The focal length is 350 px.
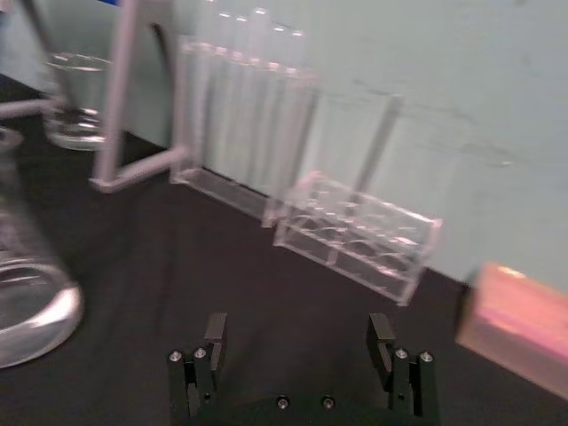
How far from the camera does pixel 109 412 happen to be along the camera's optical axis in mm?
226

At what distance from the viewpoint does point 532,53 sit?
30.9 cm

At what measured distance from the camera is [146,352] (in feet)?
0.864

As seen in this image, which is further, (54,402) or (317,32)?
(317,32)

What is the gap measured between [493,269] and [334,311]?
0.603ft

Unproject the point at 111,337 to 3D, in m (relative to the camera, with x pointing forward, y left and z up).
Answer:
(0.267, 0.131, -0.096)

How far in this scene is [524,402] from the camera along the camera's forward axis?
293 mm

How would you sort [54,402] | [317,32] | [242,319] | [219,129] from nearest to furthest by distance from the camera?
[54,402], [242,319], [317,32], [219,129]

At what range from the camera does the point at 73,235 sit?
1.155 feet

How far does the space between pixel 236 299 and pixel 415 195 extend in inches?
9.37

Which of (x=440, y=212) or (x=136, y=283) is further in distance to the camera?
(x=440, y=212)

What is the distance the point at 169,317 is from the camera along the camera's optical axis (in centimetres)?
29.4

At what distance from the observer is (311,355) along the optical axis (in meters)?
0.291

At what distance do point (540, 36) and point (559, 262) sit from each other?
0.225 meters

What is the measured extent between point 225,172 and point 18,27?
1.616 feet

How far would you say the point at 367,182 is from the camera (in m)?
0.431

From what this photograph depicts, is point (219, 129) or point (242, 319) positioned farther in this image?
point (219, 129)

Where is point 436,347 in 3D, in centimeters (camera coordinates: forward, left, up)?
(32.5, -14.4, -12.6)

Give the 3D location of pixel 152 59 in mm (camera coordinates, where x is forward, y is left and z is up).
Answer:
(517, 193, 229)

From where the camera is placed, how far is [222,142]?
512mm

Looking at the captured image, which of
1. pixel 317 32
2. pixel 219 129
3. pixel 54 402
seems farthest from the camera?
pixel 219 129

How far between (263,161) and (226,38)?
0.162m

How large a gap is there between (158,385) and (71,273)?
0.451ft
